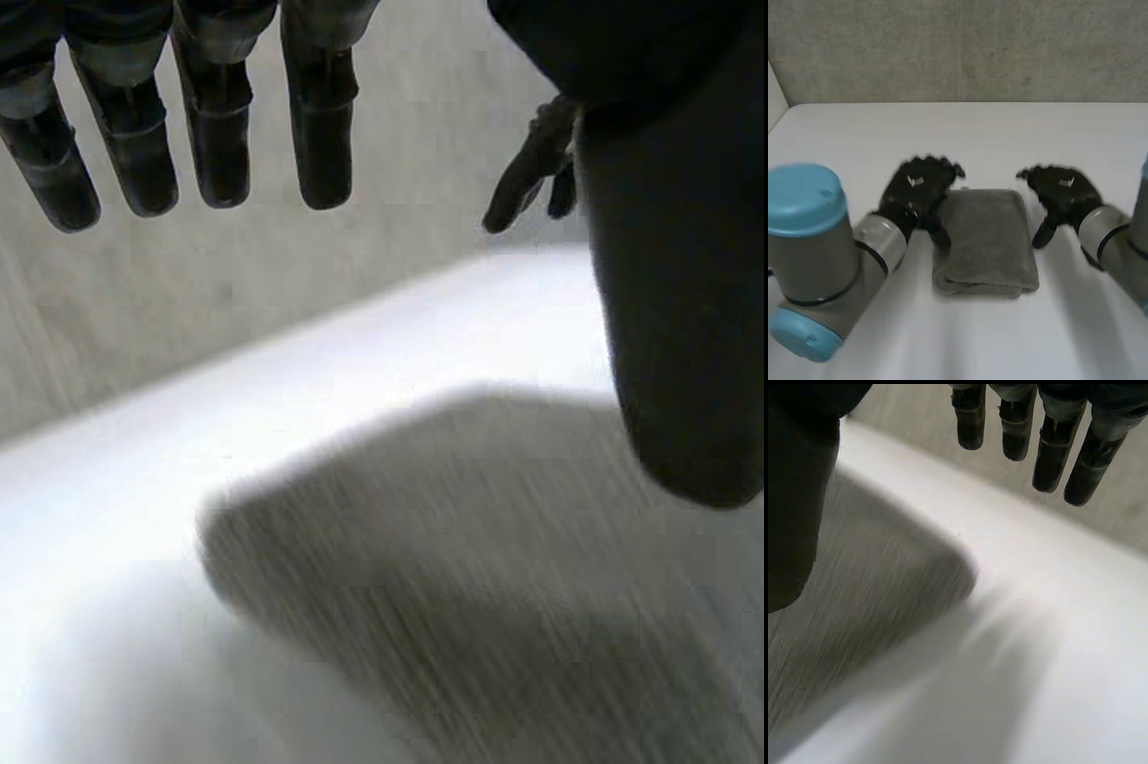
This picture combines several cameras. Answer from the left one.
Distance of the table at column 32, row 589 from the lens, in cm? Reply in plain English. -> From the viewpoint of this photo, the table at column 32, row 589 is 34.8 centimeters away.
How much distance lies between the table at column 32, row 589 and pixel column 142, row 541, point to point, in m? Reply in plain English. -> The real-world distance between the table at column 32, row 589 and pixel column 142, row 541 is approximately 0.066 meters.
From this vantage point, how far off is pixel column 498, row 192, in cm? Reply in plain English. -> In camera coordinates, pixel column 498, row 192 has a depth of 29.9 centimeters.
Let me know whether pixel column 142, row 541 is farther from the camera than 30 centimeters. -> Yes
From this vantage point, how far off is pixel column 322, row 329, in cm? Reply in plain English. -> The estimated depth of pixel column 322, row 329 from the camera is 76.7 centimeters.
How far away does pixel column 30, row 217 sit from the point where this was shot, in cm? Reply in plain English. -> Along the camera's viewing axis, pixel column 30, row 217 is 58.7 centimeters out.
